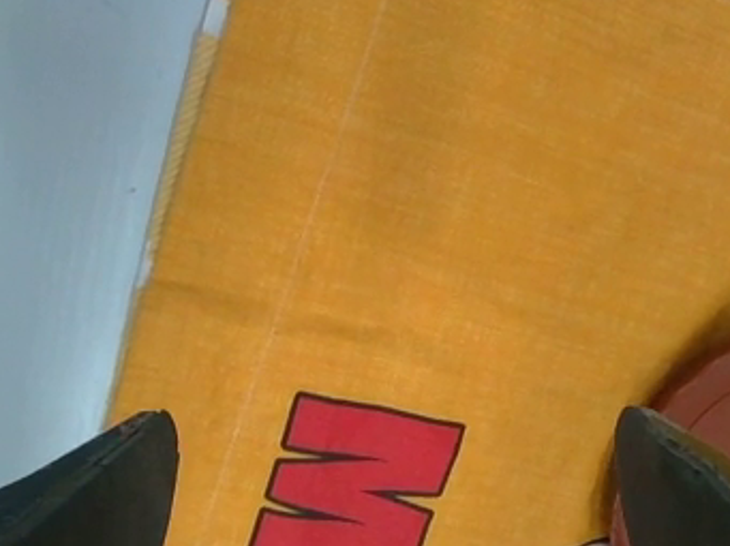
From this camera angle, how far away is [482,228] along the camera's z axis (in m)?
0.318

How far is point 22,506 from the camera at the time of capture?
9.9 cm

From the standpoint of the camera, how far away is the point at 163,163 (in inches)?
11.45

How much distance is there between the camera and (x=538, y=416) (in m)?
0.346

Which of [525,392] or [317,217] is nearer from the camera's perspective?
[317,217]

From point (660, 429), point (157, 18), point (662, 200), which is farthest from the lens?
point (662, 200)

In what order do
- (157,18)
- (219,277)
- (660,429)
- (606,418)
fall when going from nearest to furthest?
(660,429) → (157,18) → (219,277) → (606,418)

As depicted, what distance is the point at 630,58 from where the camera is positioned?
0.313 m

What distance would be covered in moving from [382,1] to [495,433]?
0.175 meters

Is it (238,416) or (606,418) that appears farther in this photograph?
(606,418)

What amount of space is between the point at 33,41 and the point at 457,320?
0.177 m

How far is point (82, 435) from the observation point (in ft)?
1.016

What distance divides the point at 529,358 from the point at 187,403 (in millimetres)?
136

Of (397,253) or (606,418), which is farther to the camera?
(606,418)

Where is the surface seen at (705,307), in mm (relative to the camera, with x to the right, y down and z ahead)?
(143, 15, 347)

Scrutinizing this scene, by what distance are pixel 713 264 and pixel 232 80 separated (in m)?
0.206

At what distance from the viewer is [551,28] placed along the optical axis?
0.996 feet

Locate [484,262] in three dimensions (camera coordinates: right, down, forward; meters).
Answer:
(0.046, -0.004, 0.322)

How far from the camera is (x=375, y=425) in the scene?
0.330m

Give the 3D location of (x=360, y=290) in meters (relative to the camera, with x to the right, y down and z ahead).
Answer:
(-0.001, 0.007, 0.315)

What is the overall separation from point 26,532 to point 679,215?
0.974ft

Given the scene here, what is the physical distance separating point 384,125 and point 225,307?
0.284 ft

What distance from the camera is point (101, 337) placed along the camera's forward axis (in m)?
0.301
